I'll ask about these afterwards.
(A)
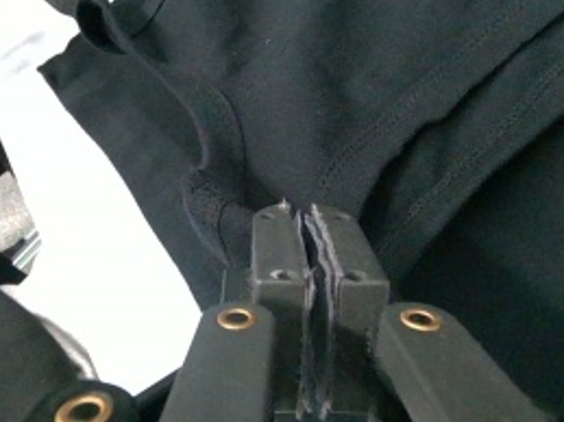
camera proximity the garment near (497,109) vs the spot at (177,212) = garment near (497,109)
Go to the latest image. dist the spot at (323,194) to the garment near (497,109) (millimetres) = 63
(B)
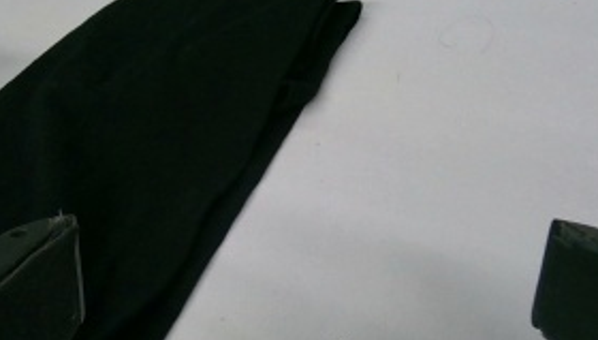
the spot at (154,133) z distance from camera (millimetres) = 250
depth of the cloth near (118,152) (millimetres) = 244
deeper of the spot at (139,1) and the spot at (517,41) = spot at (139,1)
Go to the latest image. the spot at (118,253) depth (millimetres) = 201
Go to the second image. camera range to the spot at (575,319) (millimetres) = 87
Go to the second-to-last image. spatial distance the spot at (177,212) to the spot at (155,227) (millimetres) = 13
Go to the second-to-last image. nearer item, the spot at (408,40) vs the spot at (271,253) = spot at (271,253)
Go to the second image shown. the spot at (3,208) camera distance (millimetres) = 230
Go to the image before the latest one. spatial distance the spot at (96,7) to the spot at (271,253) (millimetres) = 209
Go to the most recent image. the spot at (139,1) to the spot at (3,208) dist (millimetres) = 199
